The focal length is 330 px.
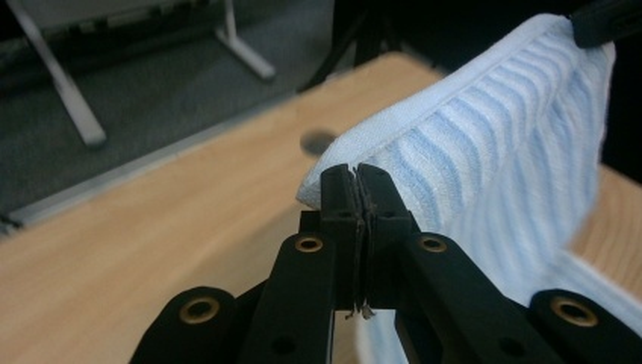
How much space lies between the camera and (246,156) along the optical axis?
15.12 inches

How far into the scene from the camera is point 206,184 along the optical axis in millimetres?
355

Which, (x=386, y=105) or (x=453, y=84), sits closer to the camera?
(x=453, y=84)

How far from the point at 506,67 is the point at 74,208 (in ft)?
1.28

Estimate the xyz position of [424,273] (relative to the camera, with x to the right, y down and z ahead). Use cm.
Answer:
(2.0, 1.8, 6.5)

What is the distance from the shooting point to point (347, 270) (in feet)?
0.27

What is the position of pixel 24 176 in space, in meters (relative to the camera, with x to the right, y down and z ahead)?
(-0.981, -0.019, 1.079)

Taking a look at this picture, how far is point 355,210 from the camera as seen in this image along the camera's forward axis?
0.280ft

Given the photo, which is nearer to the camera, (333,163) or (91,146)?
(333,163)

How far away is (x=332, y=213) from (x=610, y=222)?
0.42m

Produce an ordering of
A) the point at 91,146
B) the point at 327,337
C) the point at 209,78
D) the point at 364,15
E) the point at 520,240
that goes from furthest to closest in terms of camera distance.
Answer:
the point at 209,78, the point at 91,146, the point at 364,15, the point at 520,240, the point at 327,337

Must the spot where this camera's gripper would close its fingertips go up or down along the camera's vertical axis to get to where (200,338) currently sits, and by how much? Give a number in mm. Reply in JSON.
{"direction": "down", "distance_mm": 18}

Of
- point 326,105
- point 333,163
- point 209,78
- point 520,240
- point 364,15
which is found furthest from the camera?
point 209,78

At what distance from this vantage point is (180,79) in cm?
148.3

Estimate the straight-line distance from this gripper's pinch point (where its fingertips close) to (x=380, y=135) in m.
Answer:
0.05

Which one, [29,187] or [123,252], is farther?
[29,187]

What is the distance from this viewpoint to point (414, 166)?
0.470ft

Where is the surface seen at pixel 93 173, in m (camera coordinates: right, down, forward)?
(-0.775, -0.030, 1.109)

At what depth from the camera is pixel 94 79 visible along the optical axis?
1.44 meters

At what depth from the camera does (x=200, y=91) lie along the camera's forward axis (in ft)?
4.70

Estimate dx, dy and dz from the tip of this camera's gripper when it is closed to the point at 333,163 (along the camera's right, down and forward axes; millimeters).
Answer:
(-5, -15, 18)

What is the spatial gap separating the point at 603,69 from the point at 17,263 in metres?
0.50

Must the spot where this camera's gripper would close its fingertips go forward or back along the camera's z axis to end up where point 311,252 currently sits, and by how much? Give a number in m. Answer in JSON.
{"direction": "back", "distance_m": 0.042}

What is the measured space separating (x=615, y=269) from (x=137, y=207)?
18.80 inches

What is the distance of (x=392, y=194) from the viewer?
0.09 metres

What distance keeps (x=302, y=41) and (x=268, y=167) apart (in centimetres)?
159.0

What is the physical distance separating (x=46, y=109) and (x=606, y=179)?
1725 millimetres
